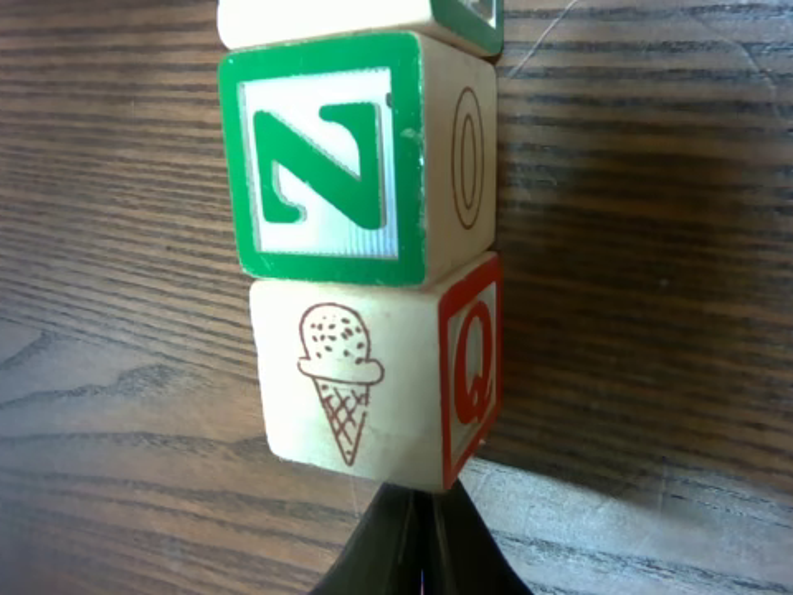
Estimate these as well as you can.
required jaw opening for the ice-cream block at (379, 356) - 3.9 cm
